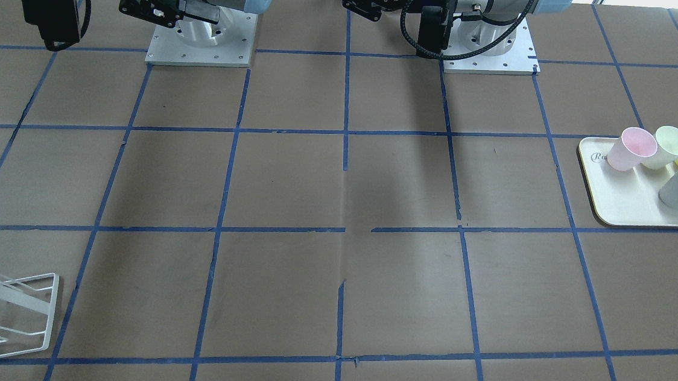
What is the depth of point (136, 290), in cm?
77.3
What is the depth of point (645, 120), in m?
1.031
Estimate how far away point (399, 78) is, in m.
1.055
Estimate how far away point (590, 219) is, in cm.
88.7
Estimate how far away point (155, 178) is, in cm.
89.4
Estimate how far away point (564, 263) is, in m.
0.837
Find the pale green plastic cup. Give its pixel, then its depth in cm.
(672, 141), 93.1 cm
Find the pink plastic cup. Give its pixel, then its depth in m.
(634, 144), 0.936 m
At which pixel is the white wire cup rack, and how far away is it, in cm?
(21, 311), 73.3 cm
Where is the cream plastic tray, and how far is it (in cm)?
(632, 197), 91.4 cm
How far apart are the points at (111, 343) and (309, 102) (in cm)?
61.5
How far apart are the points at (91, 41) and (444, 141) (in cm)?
93.3
